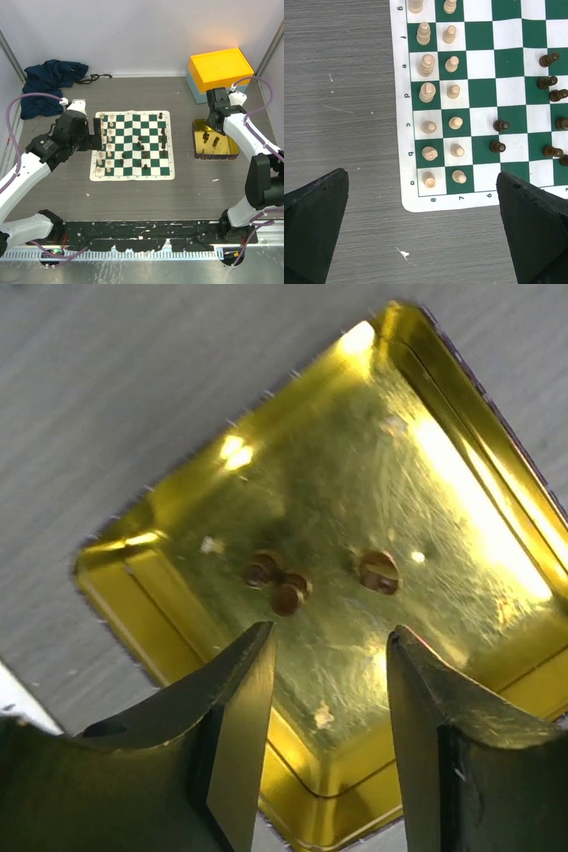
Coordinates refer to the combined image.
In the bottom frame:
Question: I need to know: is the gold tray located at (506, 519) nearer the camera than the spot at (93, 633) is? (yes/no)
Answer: Yes.

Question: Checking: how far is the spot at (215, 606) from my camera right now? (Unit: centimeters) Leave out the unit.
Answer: 26

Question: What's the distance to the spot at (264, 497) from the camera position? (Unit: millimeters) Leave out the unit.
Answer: 247

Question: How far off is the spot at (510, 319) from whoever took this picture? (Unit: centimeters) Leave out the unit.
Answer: 22

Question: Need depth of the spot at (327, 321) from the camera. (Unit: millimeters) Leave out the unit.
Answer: 233

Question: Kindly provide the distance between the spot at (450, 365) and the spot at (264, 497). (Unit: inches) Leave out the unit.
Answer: 4

